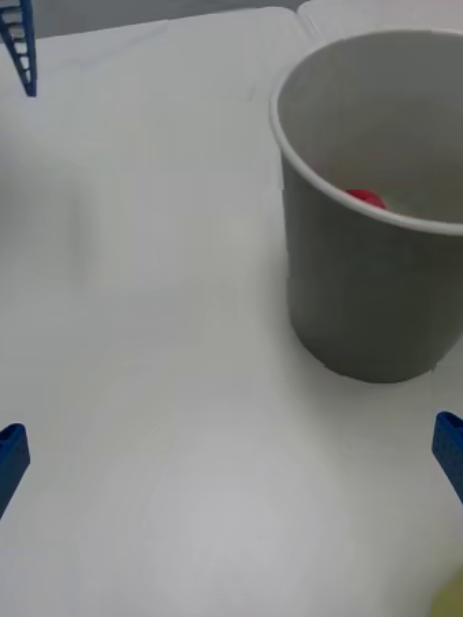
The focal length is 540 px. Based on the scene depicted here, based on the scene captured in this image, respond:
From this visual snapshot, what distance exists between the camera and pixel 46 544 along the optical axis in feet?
1.33

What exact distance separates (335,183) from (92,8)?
4.308 feet

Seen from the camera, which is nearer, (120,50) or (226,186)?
(226,186)

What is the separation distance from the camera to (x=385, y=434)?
17.86 inches

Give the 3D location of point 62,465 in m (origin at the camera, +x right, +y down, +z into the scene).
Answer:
(-0.136, 0.126, 0.439)

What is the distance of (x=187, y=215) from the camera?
596mm

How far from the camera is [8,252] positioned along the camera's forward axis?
56.4 centimetres

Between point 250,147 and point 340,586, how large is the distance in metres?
0.48

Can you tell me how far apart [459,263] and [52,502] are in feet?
1.12

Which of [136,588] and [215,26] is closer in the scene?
[136,588]

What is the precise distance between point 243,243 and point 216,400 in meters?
0.18

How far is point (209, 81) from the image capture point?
73.4 cm

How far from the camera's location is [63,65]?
0.76 m

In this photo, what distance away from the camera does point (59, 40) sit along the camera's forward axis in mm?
796

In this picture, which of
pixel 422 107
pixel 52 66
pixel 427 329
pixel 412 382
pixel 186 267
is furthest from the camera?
pixel 52 66

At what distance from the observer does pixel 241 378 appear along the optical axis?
48.4 centimetres

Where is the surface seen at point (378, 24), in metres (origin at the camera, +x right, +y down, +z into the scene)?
(0.226, -0.437, 0.804)

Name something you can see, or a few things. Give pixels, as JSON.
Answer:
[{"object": "plastic bottle", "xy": [370, 198]}]
